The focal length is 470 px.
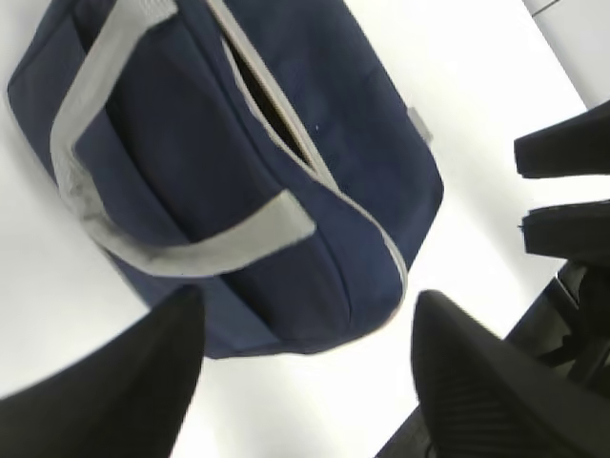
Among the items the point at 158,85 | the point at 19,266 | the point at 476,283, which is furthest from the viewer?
the point at 476,283

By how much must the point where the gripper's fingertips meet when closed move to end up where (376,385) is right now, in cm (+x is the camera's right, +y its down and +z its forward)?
(5.9, 11.5, 28.0)

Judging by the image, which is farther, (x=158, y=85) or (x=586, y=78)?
(x=586, y=78)

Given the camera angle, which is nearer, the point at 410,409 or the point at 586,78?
the point at 410,409

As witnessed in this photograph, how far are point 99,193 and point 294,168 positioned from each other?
0.401 feet

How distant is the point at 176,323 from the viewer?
96 millimetres

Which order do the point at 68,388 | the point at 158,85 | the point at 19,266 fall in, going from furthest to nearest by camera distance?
1. the point at 19,266
2. the point at 158,85
3. the point at 68,388

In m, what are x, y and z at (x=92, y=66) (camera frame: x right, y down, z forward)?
(-0.088, -0.061, 0.196)

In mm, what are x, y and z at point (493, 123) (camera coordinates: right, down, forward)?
(214, -103, 538)

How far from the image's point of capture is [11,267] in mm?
312

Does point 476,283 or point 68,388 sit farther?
point 476,283

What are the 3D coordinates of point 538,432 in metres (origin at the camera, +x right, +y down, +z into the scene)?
(0.031, 0.029, 0.063)

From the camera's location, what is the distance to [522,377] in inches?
3.09

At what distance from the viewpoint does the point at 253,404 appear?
14.11 inches

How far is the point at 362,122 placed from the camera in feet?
0.70

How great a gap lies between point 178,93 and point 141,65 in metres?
0.02

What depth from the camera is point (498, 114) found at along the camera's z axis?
54.5 centimetres

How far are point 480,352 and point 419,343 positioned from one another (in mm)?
29

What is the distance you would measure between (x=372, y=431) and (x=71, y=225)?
285 millimetres

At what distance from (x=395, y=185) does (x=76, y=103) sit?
0.15 m

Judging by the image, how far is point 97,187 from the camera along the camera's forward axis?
243 millimetres

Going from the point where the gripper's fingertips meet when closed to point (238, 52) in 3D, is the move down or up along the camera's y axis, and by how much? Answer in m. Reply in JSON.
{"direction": "up", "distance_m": 0.094}

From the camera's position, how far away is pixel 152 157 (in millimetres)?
213

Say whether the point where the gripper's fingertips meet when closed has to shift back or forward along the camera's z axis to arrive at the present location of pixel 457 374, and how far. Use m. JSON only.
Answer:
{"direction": "back", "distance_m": 0.027}

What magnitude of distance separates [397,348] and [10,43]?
383 mm

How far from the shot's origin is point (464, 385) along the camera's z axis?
9.0 cm

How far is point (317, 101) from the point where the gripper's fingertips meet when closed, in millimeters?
119
